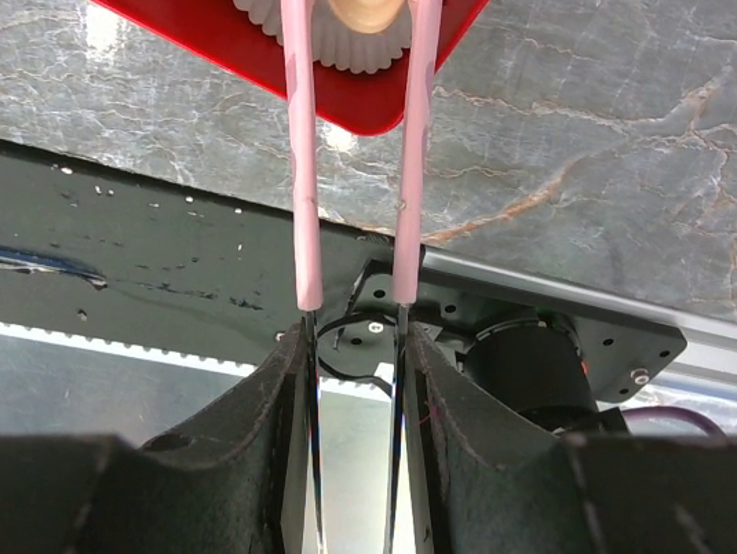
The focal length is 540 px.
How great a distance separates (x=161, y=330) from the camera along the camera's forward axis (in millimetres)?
306

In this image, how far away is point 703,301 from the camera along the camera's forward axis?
30.7cm

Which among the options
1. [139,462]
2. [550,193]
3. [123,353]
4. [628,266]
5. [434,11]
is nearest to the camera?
[139,462]

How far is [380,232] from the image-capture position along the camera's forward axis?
0.871ft

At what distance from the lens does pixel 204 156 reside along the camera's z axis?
0.23m

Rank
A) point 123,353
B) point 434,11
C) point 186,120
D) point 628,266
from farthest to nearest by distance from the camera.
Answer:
point 123,353
point 628,266
point 186,120
point 434,11

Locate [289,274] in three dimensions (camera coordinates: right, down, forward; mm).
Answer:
(-41, -1, 281)

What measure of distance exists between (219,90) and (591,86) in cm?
15.0

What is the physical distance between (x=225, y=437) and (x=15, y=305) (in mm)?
275

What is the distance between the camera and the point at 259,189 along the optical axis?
0.25 m

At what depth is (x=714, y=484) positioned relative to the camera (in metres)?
0.03

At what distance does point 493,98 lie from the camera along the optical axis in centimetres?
21.7

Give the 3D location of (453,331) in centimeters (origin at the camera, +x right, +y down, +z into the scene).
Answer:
(4.9, 3.1, 31.1)

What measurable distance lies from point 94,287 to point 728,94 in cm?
31.0

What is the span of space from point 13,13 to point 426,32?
0.16 meters

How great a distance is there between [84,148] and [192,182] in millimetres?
46

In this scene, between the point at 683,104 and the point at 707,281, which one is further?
the point at 707,281

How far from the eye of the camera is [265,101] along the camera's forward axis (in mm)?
216

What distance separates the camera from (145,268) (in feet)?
0.90

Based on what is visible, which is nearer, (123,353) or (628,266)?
(628,266)

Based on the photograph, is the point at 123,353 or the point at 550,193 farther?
the point at 123,353

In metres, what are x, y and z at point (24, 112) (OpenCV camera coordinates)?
(-0.142, -0.068, 0.216)

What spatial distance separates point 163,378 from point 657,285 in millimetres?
298
